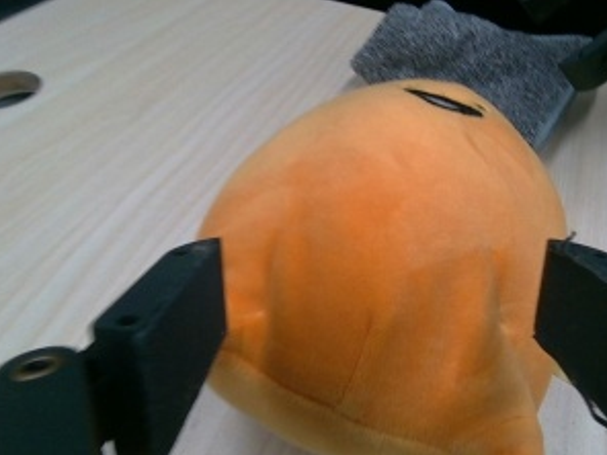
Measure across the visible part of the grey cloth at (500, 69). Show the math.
Actual span ≈ 13.7 cm
Endpoints: (382, 23), (573, 97)
Apparent span = √((573 - 382)² + (97 - 23)²) = 205 px
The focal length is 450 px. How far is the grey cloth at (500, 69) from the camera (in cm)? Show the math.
Depth = focal length × actual span / apparent span = 450 × 13.7 / 205 = 30.1 cm
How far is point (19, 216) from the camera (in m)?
0.24
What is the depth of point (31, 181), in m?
0.26
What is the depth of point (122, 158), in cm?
27.2
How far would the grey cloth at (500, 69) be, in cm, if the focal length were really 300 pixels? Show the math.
Depth = focal length × actual span / apparent span = 300 × 13.7 / 205 = 20.0 cm
